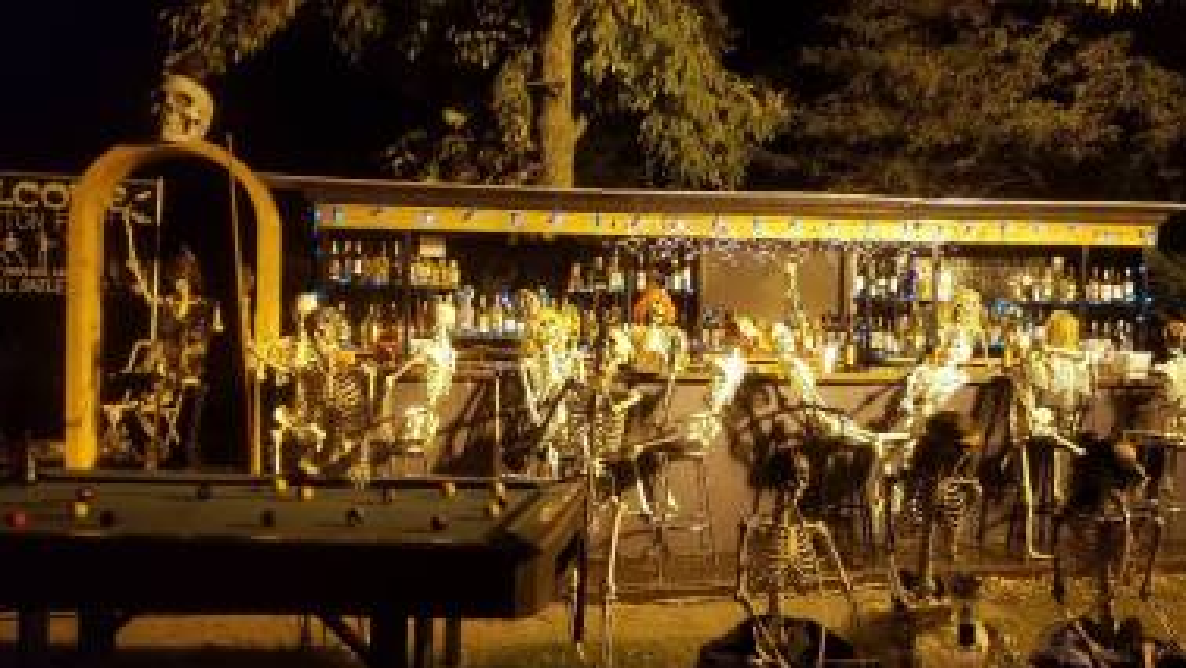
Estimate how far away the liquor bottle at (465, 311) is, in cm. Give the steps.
Opposite edges: (465, 286), (466, 331)
Real size: about 36.5 cm
Apparent size = sqrt((466 - 465)^2 + (331 - 286)^2) = 45 px
Focal length: about 1790 px
Distance = focal length * real size / apparent size = 1790 * 36.5 / 45 = 1451.9 cm
